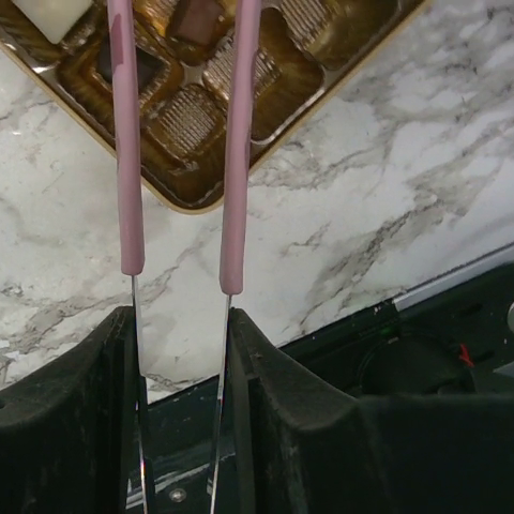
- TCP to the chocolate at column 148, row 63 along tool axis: 131 mm
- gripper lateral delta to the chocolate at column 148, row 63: 19 mm left
